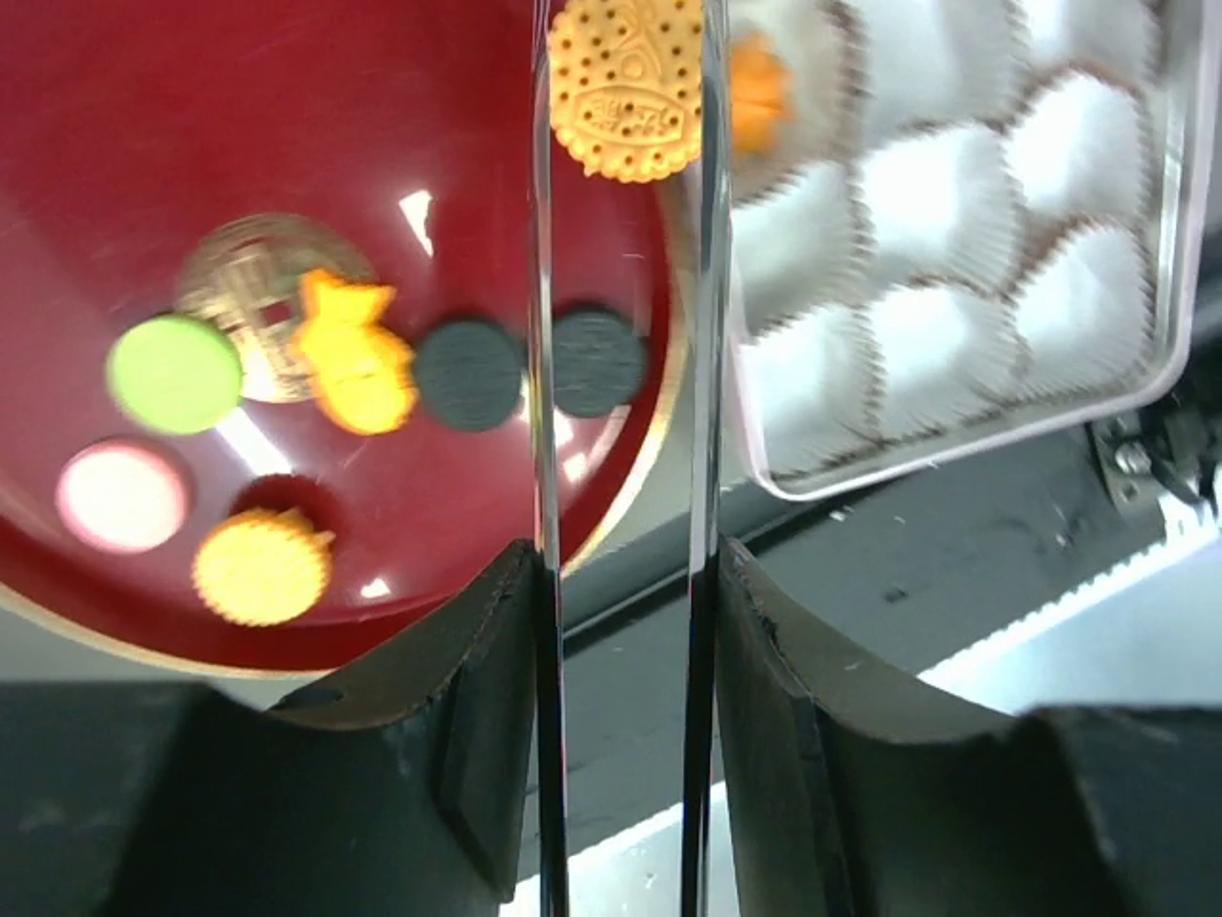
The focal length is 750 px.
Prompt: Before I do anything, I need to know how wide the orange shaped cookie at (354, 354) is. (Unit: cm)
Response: 3.5 centimetres

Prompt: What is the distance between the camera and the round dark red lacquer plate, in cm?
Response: 26.4 centimetres

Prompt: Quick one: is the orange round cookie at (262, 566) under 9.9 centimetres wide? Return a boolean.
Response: true

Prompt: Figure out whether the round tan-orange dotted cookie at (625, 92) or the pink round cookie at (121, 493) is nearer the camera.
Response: the round tan-orange dotted cookie

